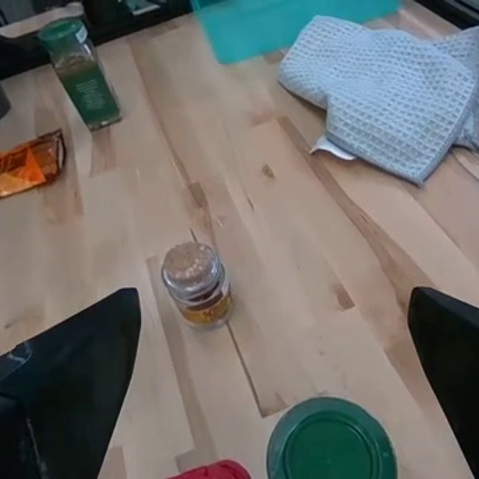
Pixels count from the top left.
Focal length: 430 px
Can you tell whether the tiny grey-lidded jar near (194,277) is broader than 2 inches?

No.

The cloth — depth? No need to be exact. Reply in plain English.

It's 15 inches away.

